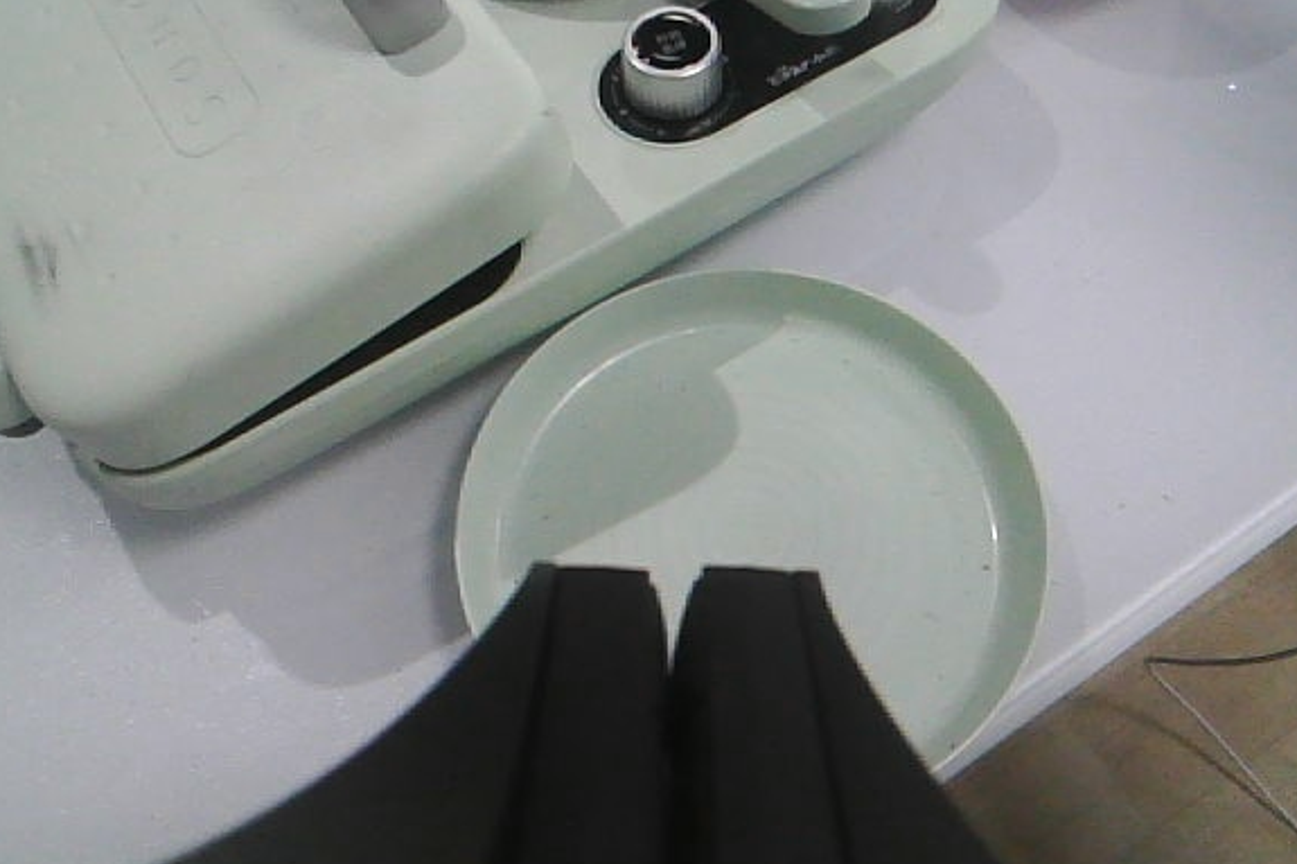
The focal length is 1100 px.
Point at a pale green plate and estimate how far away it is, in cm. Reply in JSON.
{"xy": [756, 418], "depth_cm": 37.7}
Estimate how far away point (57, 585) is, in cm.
36.4
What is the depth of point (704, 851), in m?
0.073
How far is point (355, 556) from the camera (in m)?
0.364
